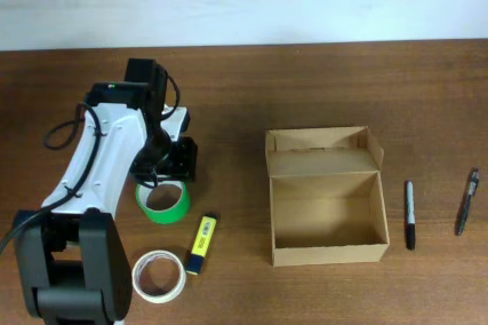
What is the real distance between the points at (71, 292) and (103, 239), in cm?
7.5
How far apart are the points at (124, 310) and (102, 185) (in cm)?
13.4
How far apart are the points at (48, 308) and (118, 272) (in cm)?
7.9
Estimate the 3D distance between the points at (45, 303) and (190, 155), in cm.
35.1
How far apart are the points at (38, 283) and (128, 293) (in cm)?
9.3
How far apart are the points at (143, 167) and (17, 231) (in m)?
0.33
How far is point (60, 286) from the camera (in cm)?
52.7
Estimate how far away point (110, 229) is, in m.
0.50
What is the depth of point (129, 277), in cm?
57.0
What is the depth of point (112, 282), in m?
0.52
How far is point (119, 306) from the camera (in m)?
0.54
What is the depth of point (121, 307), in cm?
54.6
